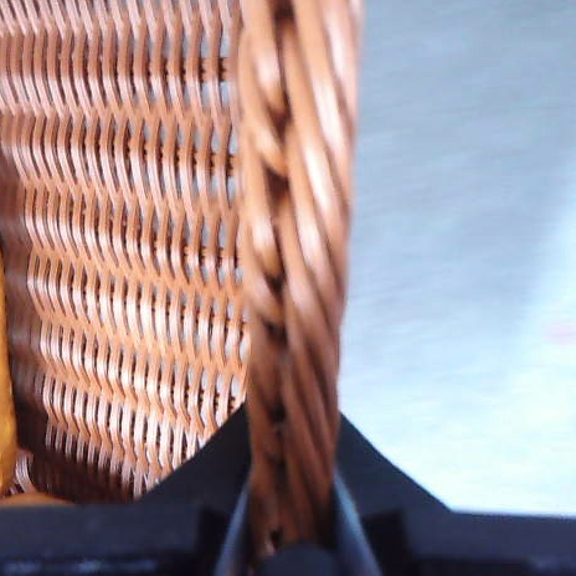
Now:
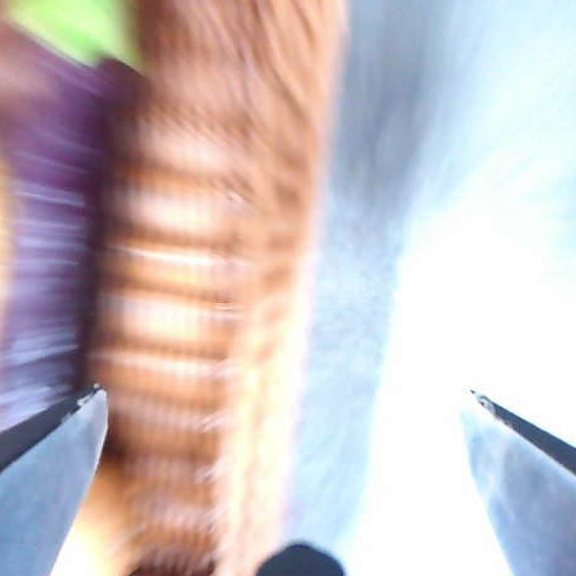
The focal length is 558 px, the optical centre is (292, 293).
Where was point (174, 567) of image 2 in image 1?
on the gripper
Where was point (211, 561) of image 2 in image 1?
on the gripper
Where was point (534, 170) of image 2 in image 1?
out of view
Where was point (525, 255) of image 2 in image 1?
out of view
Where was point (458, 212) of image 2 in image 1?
out of view
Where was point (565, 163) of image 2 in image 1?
out of view
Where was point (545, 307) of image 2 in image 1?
out of view
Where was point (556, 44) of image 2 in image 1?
out of view
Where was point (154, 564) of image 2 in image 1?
on the gripper
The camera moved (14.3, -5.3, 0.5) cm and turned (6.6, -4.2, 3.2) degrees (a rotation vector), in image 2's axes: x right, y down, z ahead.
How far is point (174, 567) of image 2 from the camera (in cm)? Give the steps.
In image 1: it moves with the camera, so can't triangulate
Depth by eye ≈ 5.3 cm
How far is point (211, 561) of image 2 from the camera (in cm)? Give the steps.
In image 1: it moves with the camera, so can't triangulate
Depth by eye ≈ 7.3 cm
